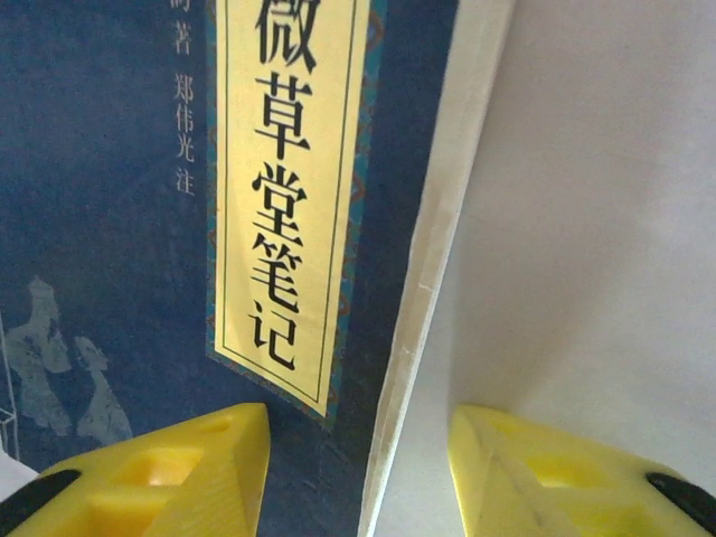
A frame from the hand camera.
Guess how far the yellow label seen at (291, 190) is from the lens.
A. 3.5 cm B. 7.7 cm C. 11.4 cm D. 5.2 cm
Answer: B. 7.7 cm
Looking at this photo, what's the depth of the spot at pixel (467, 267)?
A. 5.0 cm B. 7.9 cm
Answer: B. 7.9 cm
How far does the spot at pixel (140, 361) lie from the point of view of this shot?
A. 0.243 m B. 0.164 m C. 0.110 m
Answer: C. 0.110 m
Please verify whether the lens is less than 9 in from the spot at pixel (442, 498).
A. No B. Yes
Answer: B. Yes
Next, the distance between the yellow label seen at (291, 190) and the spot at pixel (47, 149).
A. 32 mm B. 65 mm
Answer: B. 65 mm
